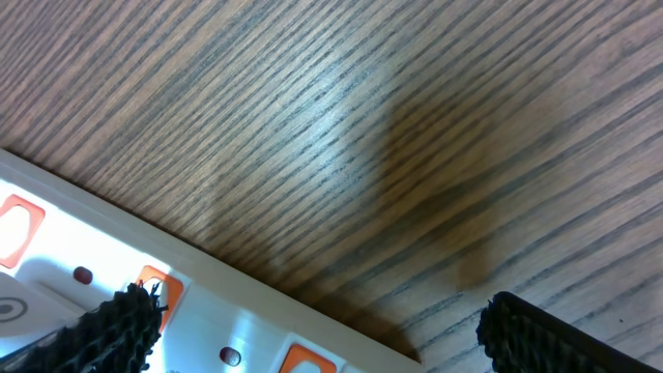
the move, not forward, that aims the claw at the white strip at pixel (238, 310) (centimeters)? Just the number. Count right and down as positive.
(-2.7, +0.7)
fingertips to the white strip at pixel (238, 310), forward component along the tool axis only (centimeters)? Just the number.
0.6
